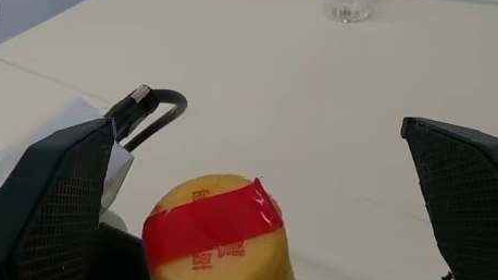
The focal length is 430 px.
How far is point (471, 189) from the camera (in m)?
0.078
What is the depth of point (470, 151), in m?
0.078
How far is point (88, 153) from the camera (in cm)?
8.5
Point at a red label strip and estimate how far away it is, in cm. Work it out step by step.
Location: (195, 227)
Edges: (144, 243), (272, 203)
Apparent size = sqrt((272 - 144)^2 + (243 - 203)^2) = 134 px
Actual size: about 2.9 cm
Distance = focal length * actual size / apparent size = 430 * 2.9 / 134 = 9.3 cm
